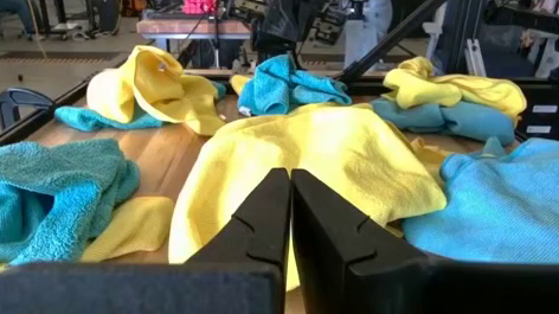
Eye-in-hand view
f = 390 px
**To bring the teal towel at (x=50, y=190) to the middle of the view, should the image content be dragged left or right?**
right

**With col = int(2 * x / width), which index would the teal towel at (x=50, y=190) get, column 0 or column 1?**
column 0

